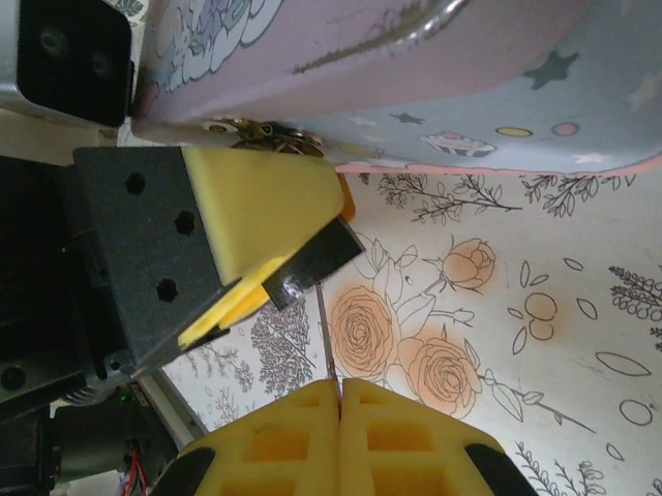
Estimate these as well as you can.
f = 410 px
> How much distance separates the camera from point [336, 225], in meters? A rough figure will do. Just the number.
0.11
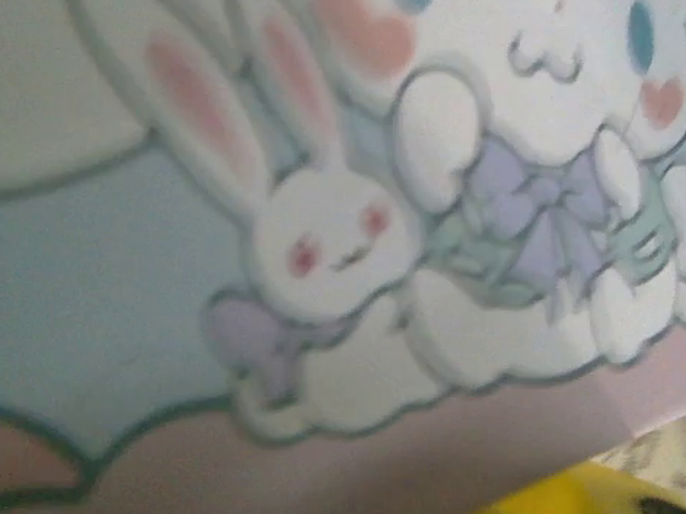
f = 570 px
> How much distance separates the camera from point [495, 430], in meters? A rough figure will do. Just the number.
0.07
